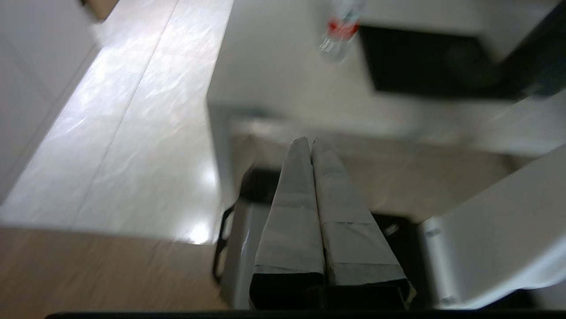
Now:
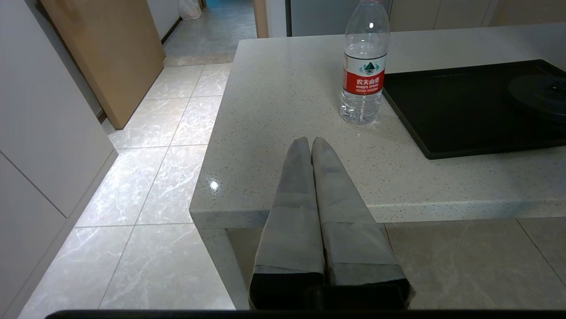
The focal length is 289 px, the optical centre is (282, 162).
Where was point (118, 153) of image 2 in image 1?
[100, 48]
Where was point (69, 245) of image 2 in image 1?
[57, 129]
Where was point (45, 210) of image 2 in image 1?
[33, 92]
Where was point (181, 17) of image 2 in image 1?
out of view
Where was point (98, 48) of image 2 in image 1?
out of view
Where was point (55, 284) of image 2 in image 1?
[48, 160]
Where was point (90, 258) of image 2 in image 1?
[79, 144]
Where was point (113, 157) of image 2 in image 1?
[95, 51]
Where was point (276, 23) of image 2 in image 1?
out of view
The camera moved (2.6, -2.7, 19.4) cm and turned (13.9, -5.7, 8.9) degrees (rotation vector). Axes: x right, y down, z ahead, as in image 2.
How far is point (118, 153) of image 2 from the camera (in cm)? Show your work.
In image 1: (100, 48)
Lens distortion: small
Corrected for the turn = (100, 48) rotated by (-13.9, 5.7, -8.9) degrees = (137, 151)
Shift in x = 137 - 118 = 19 px
Pixels from centre = 137 - 282 = -145 px
Depth = (focal length * move right - pixels from centre * move ahead) / shift = (289 * 2.6 - (-145) * 19.4) / 19 = (751.4 - (-2813)) / 19 = 3564.4 / 19 = 187.6 cm
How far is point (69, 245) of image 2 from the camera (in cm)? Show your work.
In image 1: (57, 129)
Lens distortion: small
Corrected for the turn = (57, 129) rotated by (-13.9, 5.7, -8.9) degrees = (100, 230)
Shift in x = 100 - 69 = 31 px
Pixels from centre = 100 - 282 = -182 px
Depth = (focal length * move right - pixels from centre * move ahead) / shift = (289 * 2.6 - (-182) * 19.4) / 31 = (751.4 - (-3530.8)) / 31 = 4282.2 / 31 = 138.1 cm
